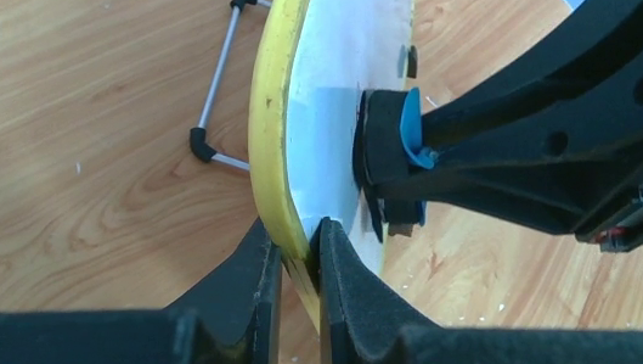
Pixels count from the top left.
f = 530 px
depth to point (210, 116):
361mm
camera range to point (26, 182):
283mm
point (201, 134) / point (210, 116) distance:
21mm
